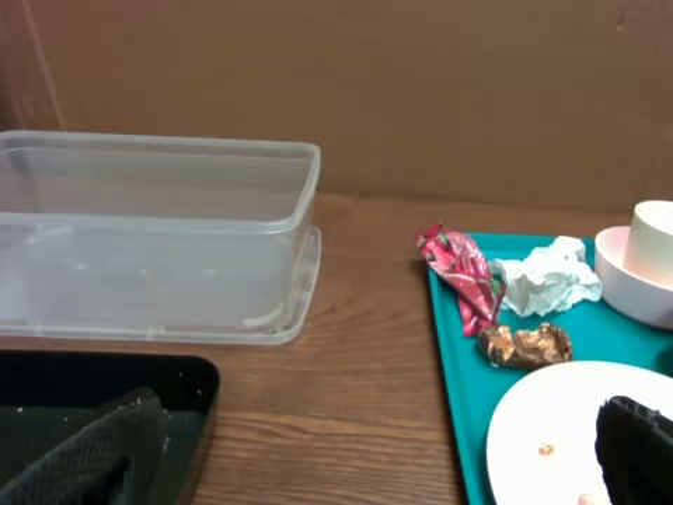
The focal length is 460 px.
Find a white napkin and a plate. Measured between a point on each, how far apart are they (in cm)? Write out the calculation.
White napkin: at (551, 279), depth ≈ 37.9 cm
Plate: at (547, 408), depth ≈ 29.3 cm
Gap across the image ≈ 8.6 cm
Depth gap = 37.9 − 29.3 = 8.6 cm
Straight-line distance = √(gap across the image² + depth gap²) = √(8.6² + 8.6²) = 12.2 cm
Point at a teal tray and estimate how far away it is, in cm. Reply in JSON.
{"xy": [610, 337], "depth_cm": 38.0}
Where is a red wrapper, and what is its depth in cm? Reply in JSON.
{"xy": [452, 253], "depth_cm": 44.0}
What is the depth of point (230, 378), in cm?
32.3
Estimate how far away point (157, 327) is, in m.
0.35
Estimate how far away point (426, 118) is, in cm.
56.4
